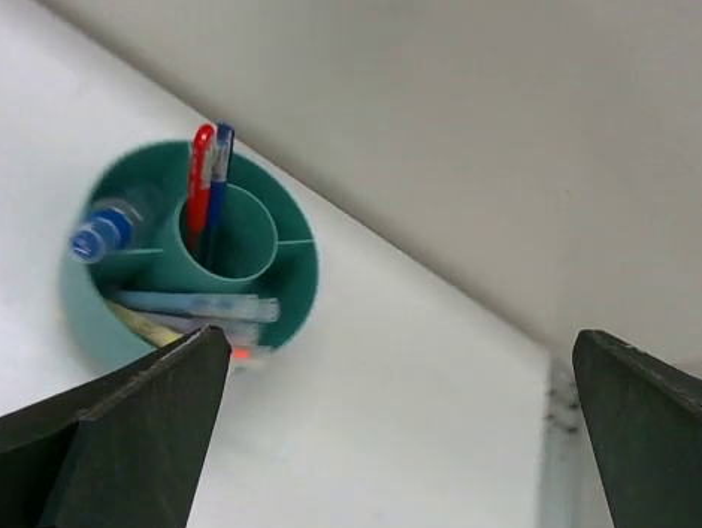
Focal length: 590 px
* **Distance (pixel (357, 474), pixel (596, 389)) (m):** 0.366
* **pixel (26, 222) camera distance (m):** 0.398
* **pixel (596, 389) distance to camera (m):** 0.127
* **foreground pick, pixel (495, 419) vs pixel (357, 474):** pixel (357, 474)
* **pixel (408, 385) depth value (m):** 0.523
* **pixel (294, 190) depth from viewpoint (m):** 0.533
